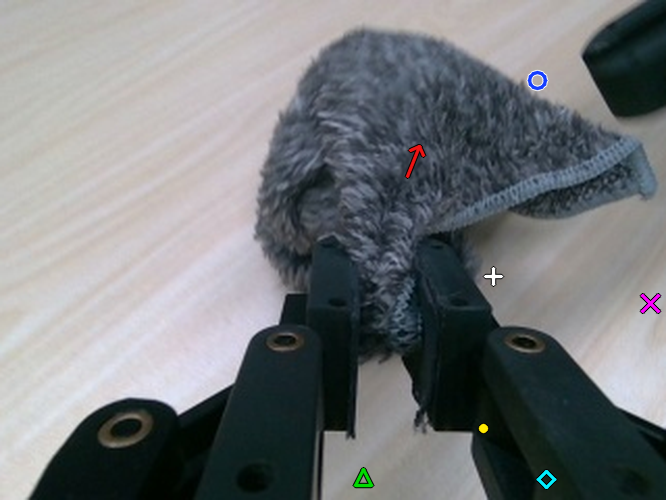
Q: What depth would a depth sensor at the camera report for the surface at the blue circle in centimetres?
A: 24.0
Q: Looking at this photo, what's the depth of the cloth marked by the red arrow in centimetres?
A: 10.8
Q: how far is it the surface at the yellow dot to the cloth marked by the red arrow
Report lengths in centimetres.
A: 6.4
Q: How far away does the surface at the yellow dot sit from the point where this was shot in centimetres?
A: 7.5
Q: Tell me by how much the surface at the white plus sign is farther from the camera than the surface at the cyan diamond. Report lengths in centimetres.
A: 12.2
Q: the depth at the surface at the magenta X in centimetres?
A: 16.3
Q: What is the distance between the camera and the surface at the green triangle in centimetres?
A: 13.8
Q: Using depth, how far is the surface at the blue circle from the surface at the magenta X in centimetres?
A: 13.5
